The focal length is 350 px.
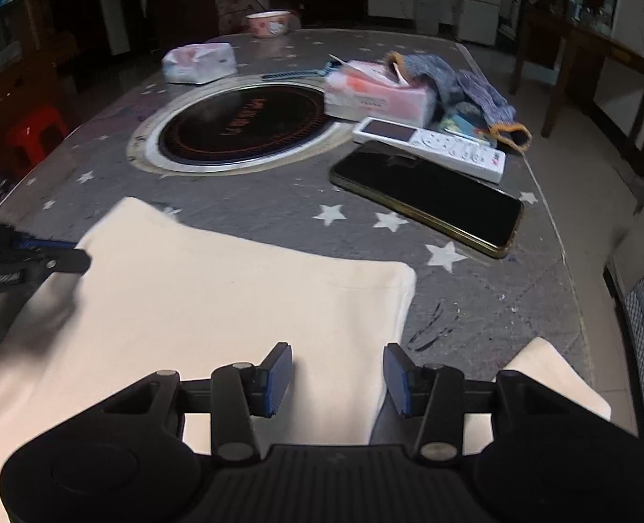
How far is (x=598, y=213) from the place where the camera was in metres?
1.240

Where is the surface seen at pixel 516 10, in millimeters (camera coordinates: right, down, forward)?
(2351, -3138, 2911)

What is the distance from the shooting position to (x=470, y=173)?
293 mm

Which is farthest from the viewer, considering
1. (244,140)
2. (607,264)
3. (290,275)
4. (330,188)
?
(607,264)

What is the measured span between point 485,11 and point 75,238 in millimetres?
4492

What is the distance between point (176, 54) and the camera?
0.500 meters

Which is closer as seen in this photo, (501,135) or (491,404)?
(491,404)

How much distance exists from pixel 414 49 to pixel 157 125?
548mm

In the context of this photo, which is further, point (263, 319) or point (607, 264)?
point (607, 264)

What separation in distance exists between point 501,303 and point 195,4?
4.089 metres

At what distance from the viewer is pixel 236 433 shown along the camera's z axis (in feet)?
0.201

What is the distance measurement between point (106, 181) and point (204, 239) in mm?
193

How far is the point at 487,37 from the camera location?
318.1 centimetres

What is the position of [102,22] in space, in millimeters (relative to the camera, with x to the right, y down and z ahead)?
(-2947, -3165, 3050)

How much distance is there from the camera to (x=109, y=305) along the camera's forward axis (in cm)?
20.9

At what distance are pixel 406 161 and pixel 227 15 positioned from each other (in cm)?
410.5

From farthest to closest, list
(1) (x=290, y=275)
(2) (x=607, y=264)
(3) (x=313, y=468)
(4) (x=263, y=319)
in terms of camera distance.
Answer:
1. (2) (x=607, y=264)
2. (1) (x=290, y=275)
3. (4) (x=263, y=319)
4. (3) (x=313, y=468)

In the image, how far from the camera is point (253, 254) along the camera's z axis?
0.233 metres

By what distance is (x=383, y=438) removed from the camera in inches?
6.12

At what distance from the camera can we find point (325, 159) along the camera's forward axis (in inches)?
12.68

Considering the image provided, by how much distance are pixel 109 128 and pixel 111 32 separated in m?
4.703

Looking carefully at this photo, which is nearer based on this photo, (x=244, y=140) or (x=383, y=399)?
(x=383, y=399)

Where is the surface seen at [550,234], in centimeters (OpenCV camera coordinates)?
(19.3, -2.4, 24.7)
